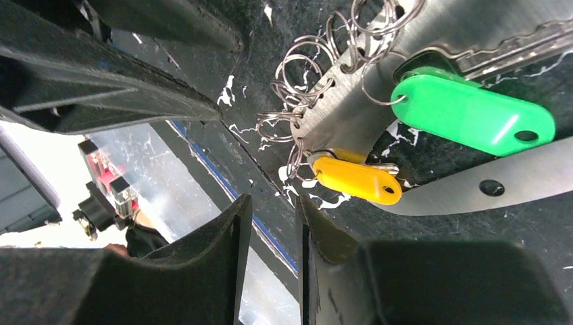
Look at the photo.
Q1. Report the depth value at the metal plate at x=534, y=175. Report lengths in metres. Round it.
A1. Around 0.10m

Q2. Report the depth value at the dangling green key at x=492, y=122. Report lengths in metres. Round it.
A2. Around 0.09m

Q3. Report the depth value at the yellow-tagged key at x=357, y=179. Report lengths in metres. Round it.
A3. Around 0.15m

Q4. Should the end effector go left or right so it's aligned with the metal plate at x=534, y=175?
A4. Right

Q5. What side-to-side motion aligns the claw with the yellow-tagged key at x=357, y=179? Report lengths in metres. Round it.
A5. Right: 0.04m

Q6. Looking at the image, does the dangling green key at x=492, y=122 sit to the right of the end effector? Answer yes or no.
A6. Yes

